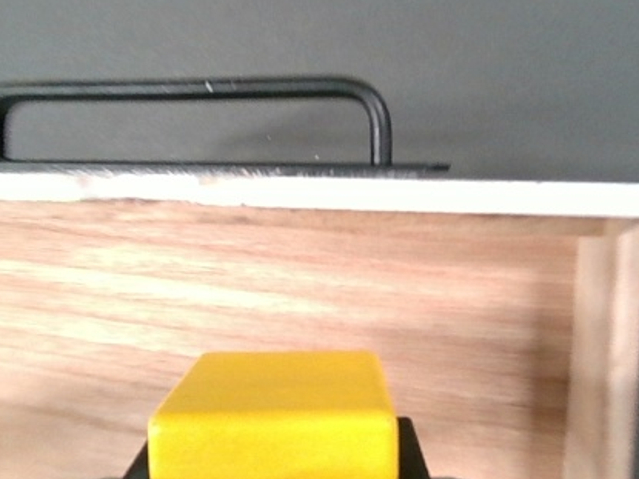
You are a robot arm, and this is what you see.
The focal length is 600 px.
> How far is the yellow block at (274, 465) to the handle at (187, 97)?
0.149 m
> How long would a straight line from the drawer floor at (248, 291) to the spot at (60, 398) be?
0.114 m
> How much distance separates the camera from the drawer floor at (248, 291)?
0.265 m
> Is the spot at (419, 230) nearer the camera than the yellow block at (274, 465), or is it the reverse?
The yellow block at (274, 465)
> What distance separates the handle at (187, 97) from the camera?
0.222 m
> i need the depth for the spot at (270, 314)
0.265 m
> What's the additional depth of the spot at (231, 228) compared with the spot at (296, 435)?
0.143 m
